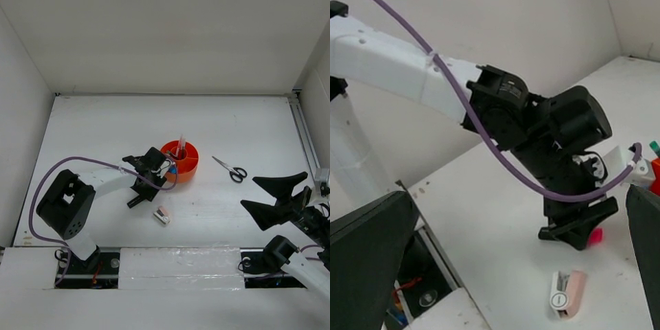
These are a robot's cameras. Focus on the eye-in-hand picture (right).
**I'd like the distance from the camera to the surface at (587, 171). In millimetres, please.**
Its depth is about 464 millimetres.

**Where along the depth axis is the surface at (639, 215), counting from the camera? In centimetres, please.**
Close to 12.9 centimetres.

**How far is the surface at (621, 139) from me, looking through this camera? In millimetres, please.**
It's roughly 749 millimetres from the lens.

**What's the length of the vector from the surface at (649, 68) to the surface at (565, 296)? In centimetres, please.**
Around 68.1 centimetres.

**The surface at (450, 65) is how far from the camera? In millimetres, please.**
Roughly 441 millimetres.

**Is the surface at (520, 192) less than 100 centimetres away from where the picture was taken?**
Yep

